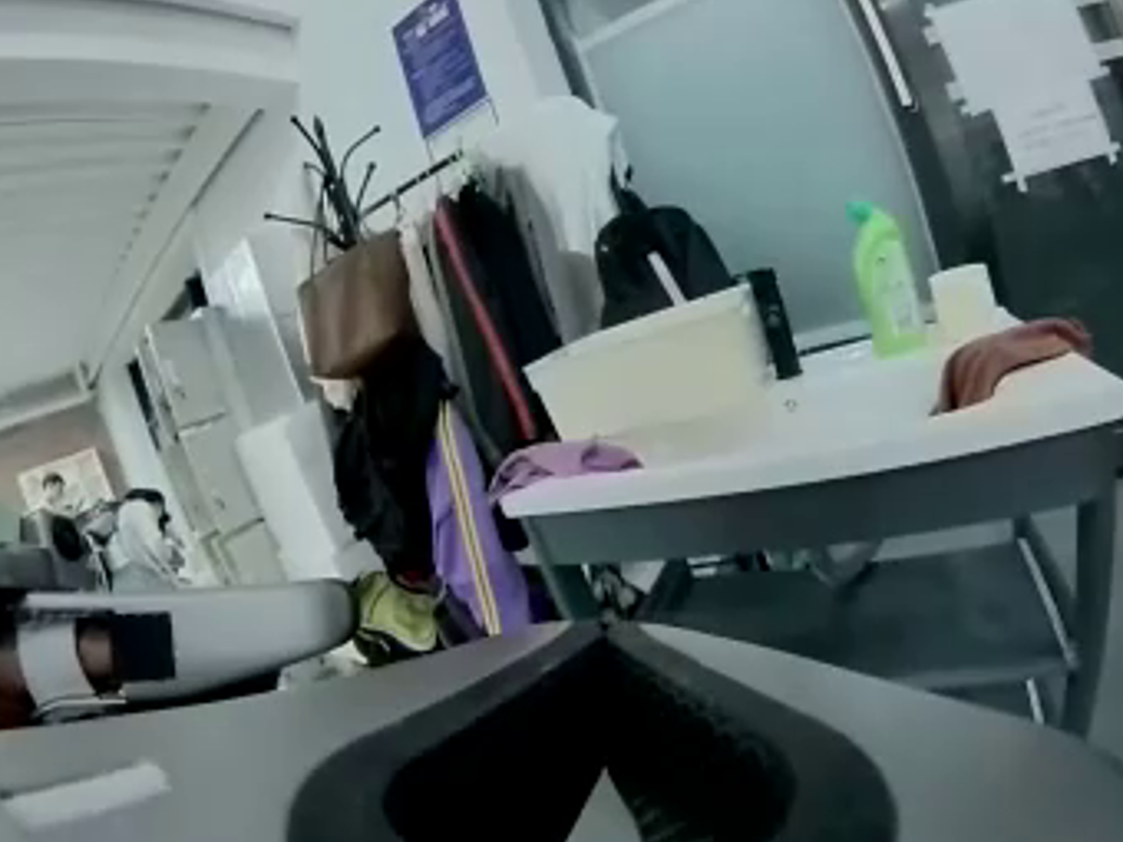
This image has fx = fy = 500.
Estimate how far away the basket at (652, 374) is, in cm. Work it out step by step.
Actual size ≈ 16.7 cm
Opposite edges: (636, 320), (666, 428)
Size in pixels = √((666 − 636)² + (428 − 320)²) = 112 px
Distance from the camera = focal length × actual size / size in pixels = 500 × 16.7 / 112 = 74.6 cm
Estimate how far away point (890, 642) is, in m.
0.596
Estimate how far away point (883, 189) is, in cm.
135.7
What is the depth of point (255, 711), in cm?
6.0
